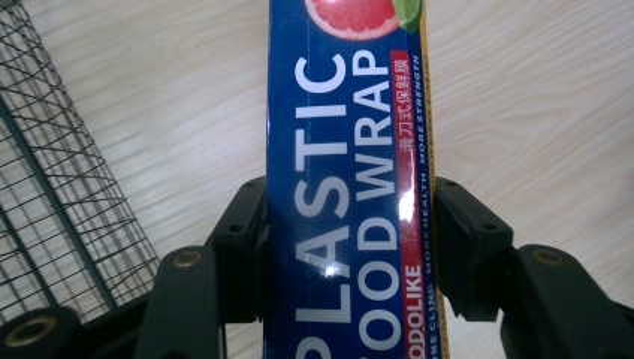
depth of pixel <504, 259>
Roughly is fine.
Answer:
7 centimetres
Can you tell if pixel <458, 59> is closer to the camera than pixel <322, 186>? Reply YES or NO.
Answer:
NO
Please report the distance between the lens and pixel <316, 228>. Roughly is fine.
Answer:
8 centimetres
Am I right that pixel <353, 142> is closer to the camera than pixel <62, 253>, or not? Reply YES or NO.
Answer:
YES
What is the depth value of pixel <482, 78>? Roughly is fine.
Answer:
28 centimetres
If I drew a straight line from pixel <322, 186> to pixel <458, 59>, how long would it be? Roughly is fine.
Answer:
25 centimetres
